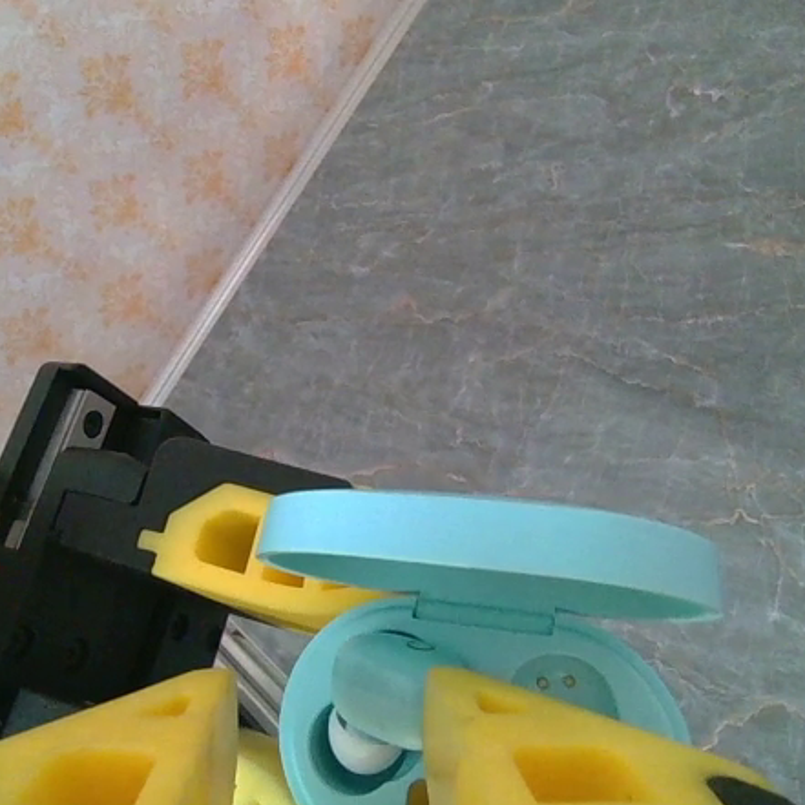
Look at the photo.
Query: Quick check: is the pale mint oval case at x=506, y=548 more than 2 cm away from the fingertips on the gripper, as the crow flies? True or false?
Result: true
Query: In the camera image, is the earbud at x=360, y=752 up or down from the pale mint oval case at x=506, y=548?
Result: down
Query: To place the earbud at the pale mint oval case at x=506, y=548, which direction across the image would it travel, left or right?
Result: right
